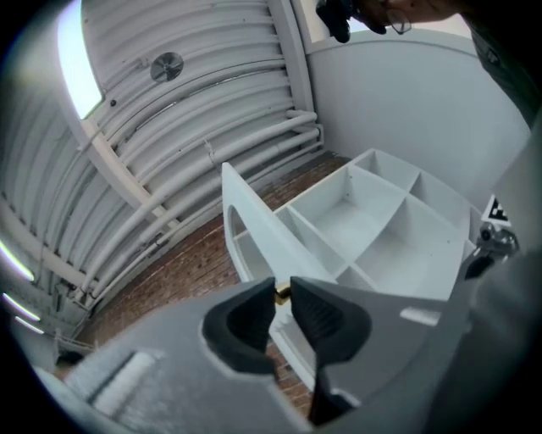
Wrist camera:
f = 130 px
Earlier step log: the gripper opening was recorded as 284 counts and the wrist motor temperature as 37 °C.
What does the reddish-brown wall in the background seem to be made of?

Brick

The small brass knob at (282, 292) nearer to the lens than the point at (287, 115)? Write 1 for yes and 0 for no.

1

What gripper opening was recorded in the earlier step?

The gripper opening was recorded as 284 counts.

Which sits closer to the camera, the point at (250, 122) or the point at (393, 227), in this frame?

The point at (393, 227)

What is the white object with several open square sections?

It is a white shelf unit divided into open compartments.

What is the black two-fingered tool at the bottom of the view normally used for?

Gripping and picking up objects

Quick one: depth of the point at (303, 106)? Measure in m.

Approx. 1.082 m

